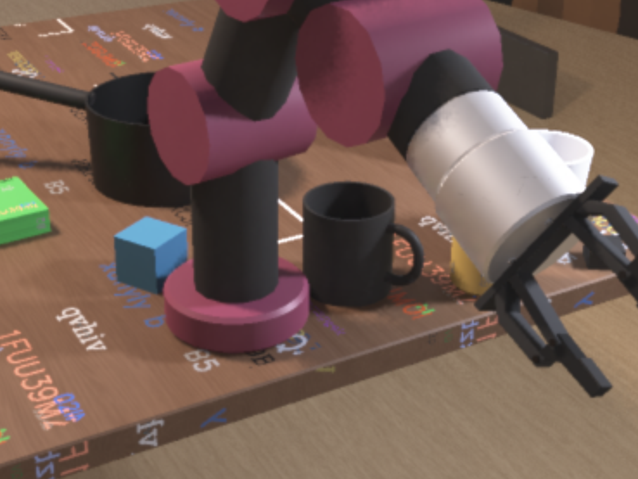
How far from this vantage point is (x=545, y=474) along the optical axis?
227.6 centimetres

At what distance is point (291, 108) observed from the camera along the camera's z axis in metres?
0.92

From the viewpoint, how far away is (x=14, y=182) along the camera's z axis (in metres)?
1.21

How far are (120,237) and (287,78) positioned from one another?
272 mm

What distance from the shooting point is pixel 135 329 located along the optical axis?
3.319ft

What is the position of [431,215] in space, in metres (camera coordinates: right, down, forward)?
(0.118, -0.026, 1.216)

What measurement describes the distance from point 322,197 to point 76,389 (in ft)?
0.96

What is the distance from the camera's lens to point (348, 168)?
1321mm

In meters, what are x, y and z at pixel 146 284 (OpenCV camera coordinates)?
(-0.159, 0.041, 1.066)

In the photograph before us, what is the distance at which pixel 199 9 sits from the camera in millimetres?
1885

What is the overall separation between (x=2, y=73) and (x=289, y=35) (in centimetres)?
54.3

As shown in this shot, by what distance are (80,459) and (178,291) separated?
18.0 cm

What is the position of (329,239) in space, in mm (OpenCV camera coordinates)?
(9, 0, 1021)

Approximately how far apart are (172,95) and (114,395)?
0.24 meters

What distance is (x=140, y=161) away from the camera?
120.0 centimetres

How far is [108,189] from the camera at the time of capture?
1.24m

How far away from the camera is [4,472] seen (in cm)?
85.2
